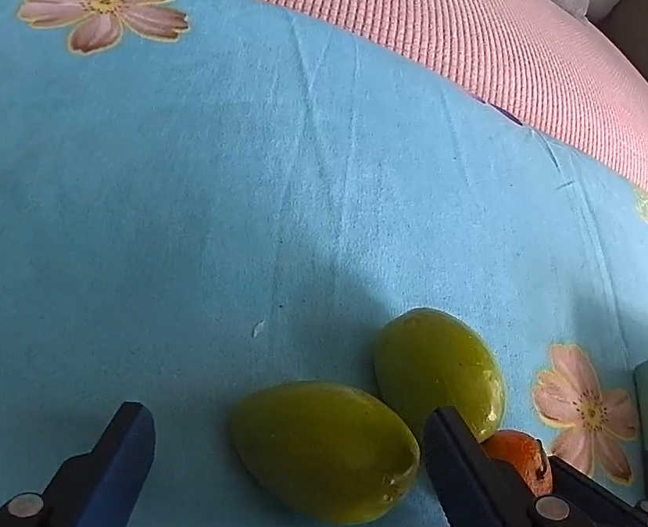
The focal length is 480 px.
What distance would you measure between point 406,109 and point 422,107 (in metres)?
0.01

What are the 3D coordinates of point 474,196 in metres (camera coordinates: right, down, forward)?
(0.077, -0.034, 0.233)

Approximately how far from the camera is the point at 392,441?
0.12 m

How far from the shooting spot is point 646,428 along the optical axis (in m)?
0.20

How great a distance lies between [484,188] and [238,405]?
0.17m

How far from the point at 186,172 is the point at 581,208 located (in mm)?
246

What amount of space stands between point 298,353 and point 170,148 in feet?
0.29

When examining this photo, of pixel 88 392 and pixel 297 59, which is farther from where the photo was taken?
pixel 297 59

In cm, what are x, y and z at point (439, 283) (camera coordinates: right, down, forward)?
(4.7, 0.8, 19.3)

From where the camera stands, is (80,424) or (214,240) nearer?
(80,424)

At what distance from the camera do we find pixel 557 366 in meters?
0.20

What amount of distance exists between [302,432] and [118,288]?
70mm

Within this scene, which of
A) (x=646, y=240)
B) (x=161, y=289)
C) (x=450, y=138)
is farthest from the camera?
(x=646, y=240)

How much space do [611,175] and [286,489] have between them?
359 mm

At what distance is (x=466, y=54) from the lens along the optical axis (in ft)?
1.13

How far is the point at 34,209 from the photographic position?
0.14m

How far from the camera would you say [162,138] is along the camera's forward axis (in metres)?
0.17

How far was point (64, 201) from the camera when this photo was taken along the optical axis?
142 mm

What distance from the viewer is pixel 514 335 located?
197 mm

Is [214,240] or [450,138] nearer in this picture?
[214,240]

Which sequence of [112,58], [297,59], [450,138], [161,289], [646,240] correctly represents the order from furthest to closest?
1. [646,240]
2. [450,138]
3. [297,59]
4. [112,58]
5. [161,289]

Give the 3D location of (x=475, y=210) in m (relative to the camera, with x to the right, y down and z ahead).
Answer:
(0.075, -0.026, 0.228)

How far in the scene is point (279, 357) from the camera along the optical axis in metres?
0.15
